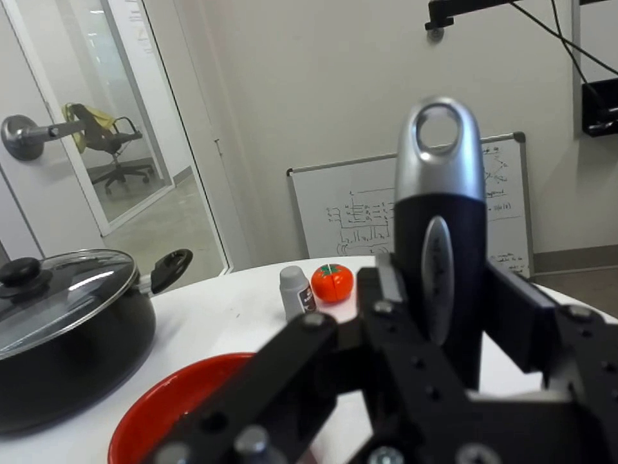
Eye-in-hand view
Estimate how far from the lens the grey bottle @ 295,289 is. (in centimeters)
60.7
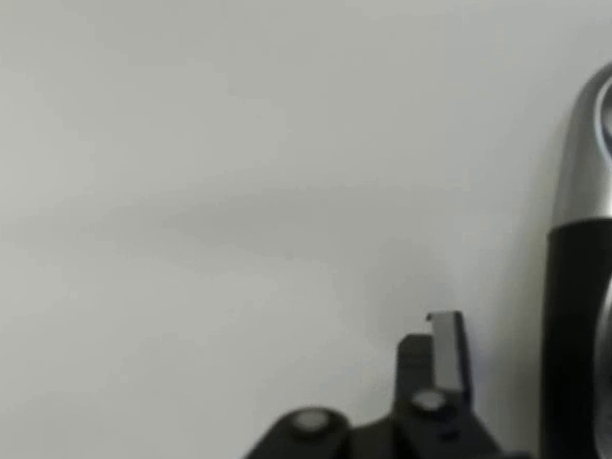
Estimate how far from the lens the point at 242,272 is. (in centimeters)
18.5
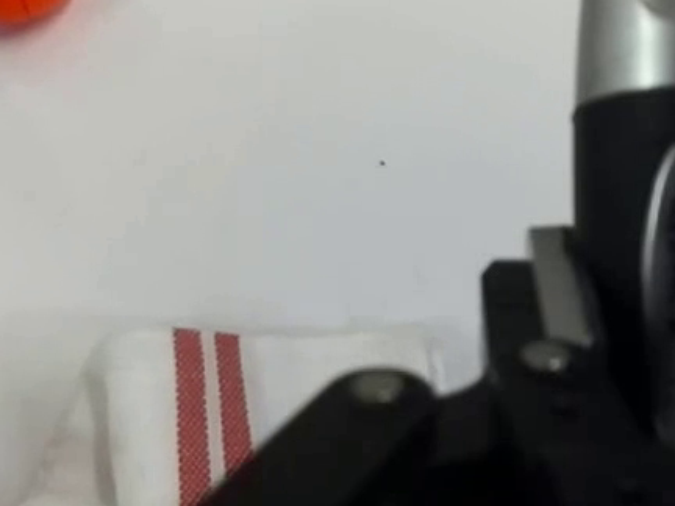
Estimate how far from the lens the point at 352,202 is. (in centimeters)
46.2
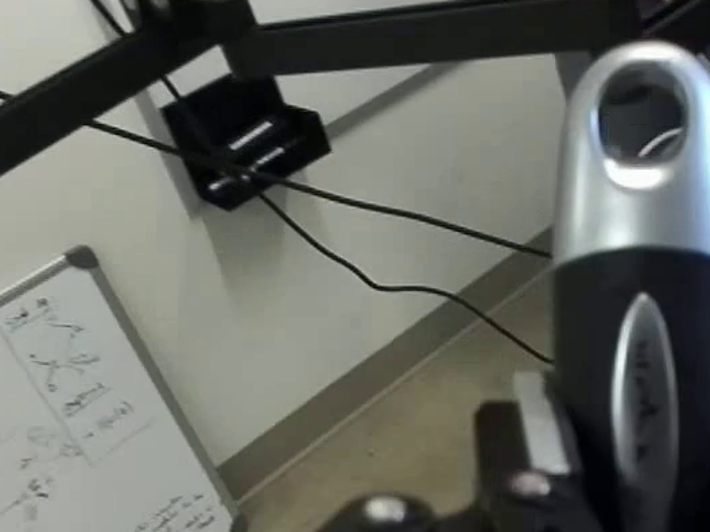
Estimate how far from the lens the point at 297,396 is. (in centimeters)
212.3
